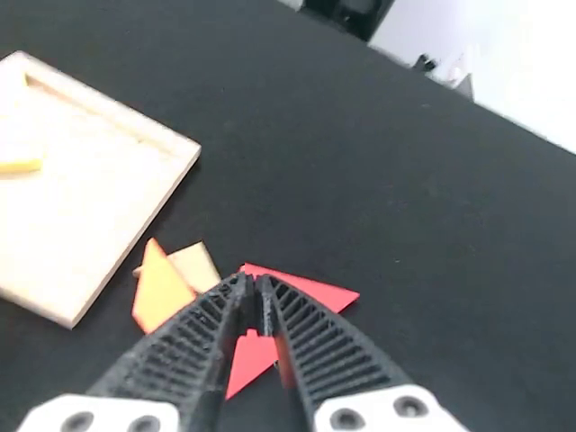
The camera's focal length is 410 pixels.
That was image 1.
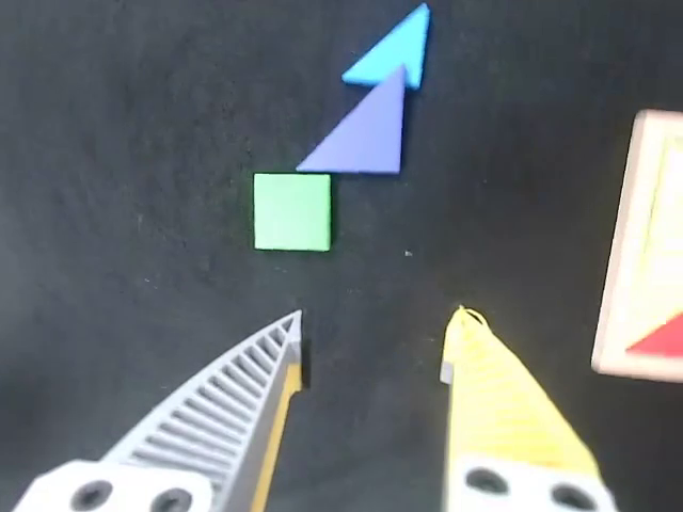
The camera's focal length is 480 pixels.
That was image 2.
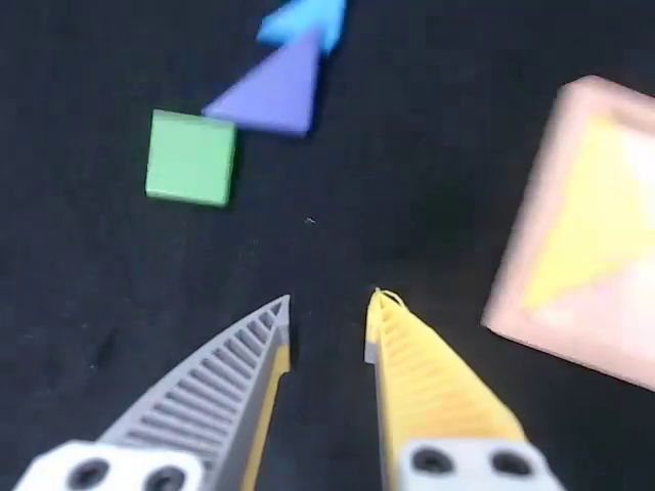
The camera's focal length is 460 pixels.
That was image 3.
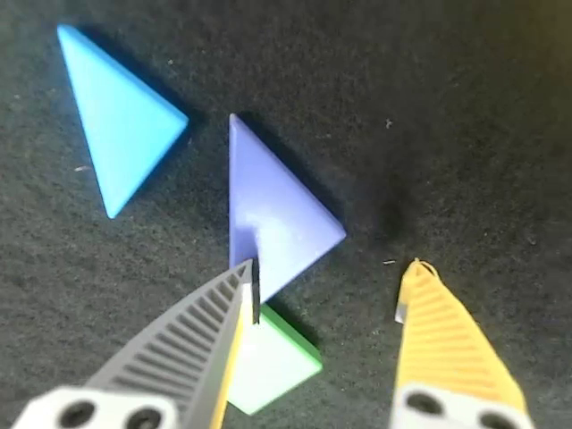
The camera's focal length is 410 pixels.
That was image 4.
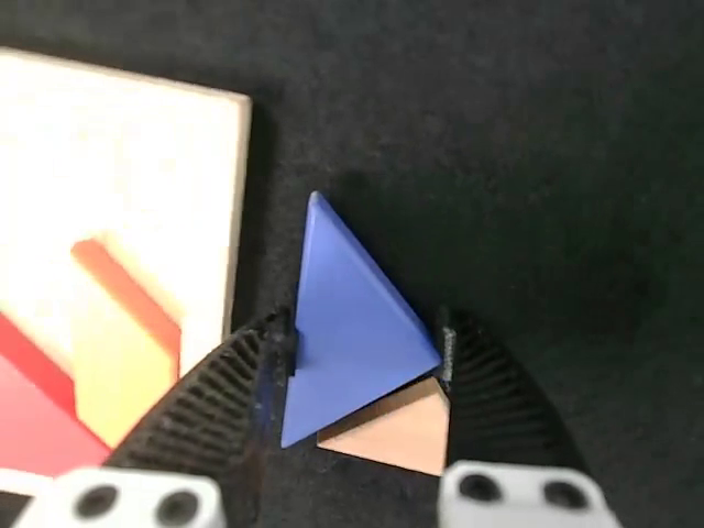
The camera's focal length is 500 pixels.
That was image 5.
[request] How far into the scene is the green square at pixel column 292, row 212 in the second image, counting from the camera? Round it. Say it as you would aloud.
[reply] nine inches
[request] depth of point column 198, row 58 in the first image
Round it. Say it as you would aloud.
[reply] eleven inches
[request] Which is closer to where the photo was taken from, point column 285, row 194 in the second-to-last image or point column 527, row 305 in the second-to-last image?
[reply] point column 285, row 194 in the second-to-last image
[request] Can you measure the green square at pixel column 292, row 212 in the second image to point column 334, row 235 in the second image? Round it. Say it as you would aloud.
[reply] one inch
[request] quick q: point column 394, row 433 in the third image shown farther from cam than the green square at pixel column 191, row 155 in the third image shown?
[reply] no
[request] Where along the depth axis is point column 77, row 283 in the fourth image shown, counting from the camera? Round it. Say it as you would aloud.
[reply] five inches
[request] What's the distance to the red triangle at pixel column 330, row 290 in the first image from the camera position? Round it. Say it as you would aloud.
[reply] nine inches
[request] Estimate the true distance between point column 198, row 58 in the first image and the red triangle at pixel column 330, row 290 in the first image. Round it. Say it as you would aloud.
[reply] seven inches
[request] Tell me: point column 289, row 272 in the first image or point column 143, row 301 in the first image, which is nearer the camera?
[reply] point column 143, row 301 in the first image
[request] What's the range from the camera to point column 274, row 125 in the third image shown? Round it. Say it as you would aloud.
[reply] eight inches
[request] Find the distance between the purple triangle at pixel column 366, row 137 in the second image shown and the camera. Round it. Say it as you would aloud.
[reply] nine inches
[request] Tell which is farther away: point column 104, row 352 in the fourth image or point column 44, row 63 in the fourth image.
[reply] point column 104, row 352 in the fourth image
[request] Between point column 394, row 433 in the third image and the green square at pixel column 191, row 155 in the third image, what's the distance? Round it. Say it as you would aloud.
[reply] six inches
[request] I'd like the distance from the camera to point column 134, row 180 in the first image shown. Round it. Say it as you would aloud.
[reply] eight inches
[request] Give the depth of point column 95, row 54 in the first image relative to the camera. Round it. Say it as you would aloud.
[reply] ten inches
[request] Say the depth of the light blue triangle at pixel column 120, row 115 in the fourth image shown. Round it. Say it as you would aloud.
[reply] four inches
